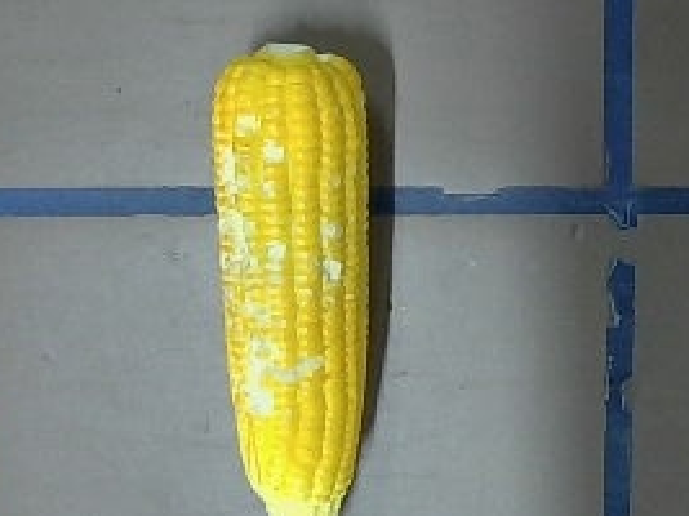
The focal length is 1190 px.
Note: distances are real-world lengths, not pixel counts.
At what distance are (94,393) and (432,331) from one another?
0.419 ft

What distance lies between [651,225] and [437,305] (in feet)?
0.272

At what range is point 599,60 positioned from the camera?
40.2 centimetres

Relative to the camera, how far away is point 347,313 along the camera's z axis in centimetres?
41.0

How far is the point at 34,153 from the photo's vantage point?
44.1 cm

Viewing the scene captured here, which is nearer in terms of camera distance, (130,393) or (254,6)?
(254,6)

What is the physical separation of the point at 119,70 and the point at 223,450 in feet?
0.477

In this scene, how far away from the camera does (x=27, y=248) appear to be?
45.2 cm

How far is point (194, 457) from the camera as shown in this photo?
0.467m

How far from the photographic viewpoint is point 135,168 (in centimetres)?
43.8

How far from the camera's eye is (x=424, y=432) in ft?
1.479

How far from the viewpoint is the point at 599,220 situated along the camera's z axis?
41.8 cm

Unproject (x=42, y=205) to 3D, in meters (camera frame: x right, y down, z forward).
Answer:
(-0.106, -0.020, 0.447)

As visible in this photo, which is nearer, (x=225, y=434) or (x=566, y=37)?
(x=566, y=37)

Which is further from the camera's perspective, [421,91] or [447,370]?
[447,370]

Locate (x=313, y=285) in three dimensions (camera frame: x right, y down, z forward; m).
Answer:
(-0.010, 0.009, 0.397)

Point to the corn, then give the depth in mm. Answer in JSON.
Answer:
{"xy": [292, 316], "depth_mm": 401}

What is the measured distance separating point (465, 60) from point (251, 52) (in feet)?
0.244
